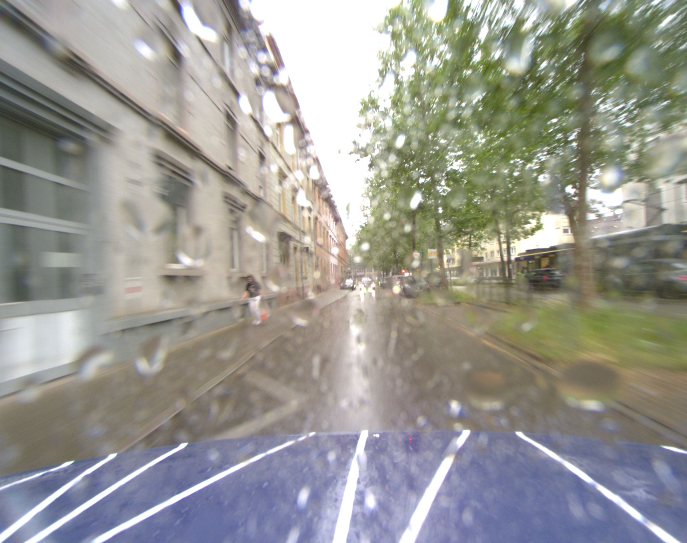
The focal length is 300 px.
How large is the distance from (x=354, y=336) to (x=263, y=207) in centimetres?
772

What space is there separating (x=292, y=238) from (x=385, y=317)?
26.1ft

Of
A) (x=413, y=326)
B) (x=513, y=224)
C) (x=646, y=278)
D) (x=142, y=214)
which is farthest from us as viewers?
(x=513, y=224)

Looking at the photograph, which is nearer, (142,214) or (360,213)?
(142,214)

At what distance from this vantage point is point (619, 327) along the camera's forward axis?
477 cm

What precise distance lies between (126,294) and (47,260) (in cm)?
114

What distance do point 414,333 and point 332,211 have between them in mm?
35815

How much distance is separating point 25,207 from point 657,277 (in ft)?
58.0

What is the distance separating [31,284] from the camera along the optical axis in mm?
5013

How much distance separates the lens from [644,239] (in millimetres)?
13094

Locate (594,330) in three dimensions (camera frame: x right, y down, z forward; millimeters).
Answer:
(4231, 984, 4736)

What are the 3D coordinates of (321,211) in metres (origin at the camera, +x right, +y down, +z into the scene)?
(-2.14, -6.26, 32.01)

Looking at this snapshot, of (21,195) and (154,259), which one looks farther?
(154,259)

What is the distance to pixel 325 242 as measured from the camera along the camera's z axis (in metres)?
34.8

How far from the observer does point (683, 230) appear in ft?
42.0

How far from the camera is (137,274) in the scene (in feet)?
19.7

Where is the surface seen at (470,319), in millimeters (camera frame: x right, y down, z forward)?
(4039, 1524, 9172)

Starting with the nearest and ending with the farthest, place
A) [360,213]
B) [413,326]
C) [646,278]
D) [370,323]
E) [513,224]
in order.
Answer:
[413,326] < [370,323] < [646,278] < [513,224] < [360,213]

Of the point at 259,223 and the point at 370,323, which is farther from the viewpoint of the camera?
the point at 259,223

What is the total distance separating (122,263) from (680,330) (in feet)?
29.8

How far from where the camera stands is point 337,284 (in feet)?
149

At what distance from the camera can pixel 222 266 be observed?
939 cm

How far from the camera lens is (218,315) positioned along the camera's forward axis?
8836mm
